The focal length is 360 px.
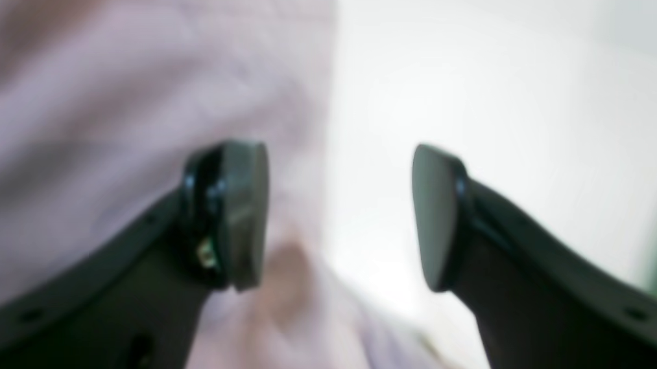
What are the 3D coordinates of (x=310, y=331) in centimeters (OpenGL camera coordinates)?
(-0.8, -6.6, -15.8)

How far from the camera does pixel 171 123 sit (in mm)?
146

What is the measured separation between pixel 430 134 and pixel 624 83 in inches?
5.30

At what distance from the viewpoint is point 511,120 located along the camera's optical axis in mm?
183

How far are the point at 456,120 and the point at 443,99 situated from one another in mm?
12

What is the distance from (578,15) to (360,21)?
132mm

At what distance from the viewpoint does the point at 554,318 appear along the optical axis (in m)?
0.059

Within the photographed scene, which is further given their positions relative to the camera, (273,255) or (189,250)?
(273,255)

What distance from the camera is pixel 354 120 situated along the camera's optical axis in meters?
0.164

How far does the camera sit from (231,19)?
0.492 ft

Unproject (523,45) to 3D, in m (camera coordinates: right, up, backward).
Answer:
(0.103, 0.074, -0.186)

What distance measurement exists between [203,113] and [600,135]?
213mm

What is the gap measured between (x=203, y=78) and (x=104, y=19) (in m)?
0.041

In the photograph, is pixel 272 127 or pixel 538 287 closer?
pixel 538 287

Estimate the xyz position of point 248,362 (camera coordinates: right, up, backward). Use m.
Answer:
(-0.035, -0.078, -0.154)

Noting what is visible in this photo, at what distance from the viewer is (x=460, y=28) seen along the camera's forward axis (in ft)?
0.580

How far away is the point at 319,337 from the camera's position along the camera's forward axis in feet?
0.520

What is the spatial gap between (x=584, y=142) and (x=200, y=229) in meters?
0.211

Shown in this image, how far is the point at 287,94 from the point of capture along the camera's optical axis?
0.156 metres

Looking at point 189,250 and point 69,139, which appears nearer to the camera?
point 189,250

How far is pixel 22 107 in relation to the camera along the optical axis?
13.2 centimetres
